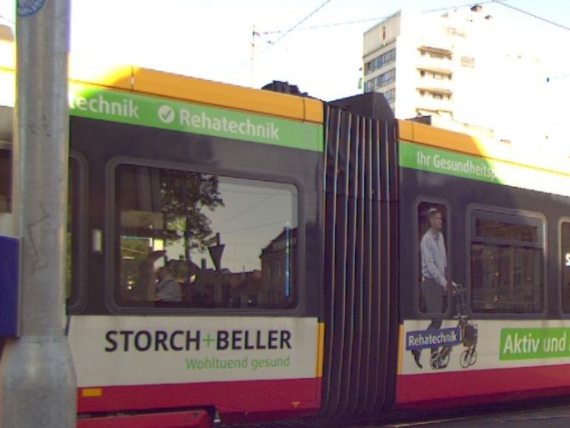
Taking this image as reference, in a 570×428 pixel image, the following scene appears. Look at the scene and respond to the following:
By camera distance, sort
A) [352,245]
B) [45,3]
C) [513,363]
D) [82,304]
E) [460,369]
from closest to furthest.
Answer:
[45,3] < [82,304] < [352,245] < [460,369] < [513,363]

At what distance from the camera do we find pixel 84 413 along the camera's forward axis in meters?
6.85

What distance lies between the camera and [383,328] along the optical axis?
8474 mm

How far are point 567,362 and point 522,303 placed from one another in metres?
1.16

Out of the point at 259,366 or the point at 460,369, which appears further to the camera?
the point at 460,369

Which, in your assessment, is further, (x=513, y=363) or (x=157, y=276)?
(x=513, y=363)

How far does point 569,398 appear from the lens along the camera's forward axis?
1121 centimetres

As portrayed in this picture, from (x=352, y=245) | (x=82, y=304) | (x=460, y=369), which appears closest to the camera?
(x=82, y=304)

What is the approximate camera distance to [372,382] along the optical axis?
330 inches

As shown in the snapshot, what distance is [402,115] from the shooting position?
9.43m

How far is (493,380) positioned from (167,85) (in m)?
4.92

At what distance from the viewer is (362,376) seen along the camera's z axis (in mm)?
8319

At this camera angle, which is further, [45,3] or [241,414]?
[241,414]

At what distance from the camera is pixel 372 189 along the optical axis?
8.56m

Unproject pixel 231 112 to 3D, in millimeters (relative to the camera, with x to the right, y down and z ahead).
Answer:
(-464, -877, 7731)

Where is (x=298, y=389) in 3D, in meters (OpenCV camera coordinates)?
(0.14, 1.62, 7.83)

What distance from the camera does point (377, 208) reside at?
854 centimetres

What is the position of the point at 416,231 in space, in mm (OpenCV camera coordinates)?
(1423, 177, 8765)

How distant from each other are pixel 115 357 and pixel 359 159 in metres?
3.12

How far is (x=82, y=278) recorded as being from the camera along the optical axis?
6.95 meters

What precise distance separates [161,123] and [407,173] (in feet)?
9.10

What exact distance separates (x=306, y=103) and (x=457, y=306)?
9.10 ft

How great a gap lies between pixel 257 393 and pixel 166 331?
107 cm
